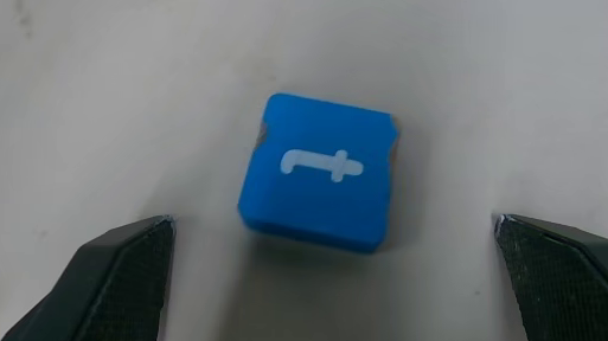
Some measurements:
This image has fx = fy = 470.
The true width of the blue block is 1 inch.
